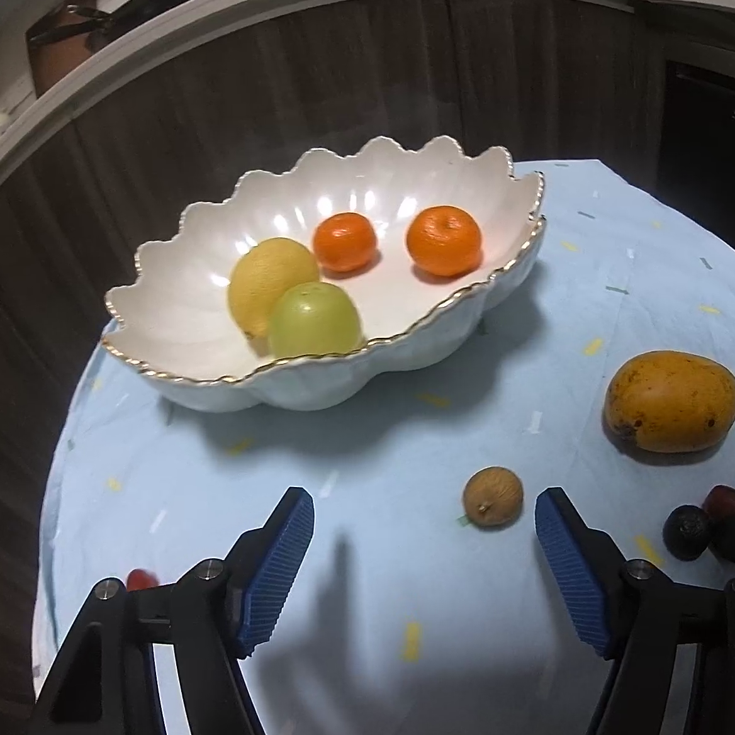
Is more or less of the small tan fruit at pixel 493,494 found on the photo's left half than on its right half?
less
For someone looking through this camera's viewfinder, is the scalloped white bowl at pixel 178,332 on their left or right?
left
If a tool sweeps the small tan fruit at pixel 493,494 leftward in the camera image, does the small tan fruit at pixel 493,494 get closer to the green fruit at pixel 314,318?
yes
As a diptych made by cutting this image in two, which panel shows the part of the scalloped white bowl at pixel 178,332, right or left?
left
